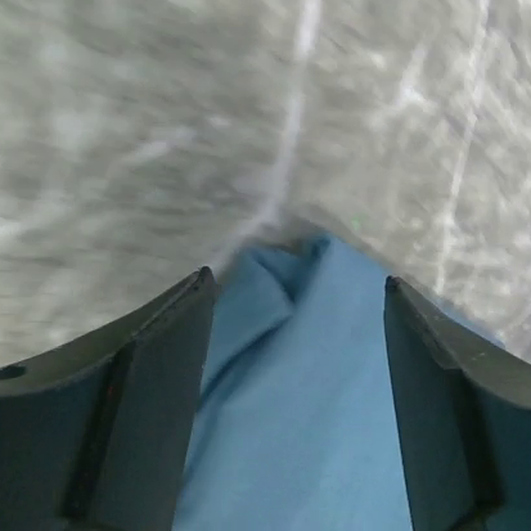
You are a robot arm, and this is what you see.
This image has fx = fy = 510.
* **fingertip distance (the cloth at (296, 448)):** 138 millimeters
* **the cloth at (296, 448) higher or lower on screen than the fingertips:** lower
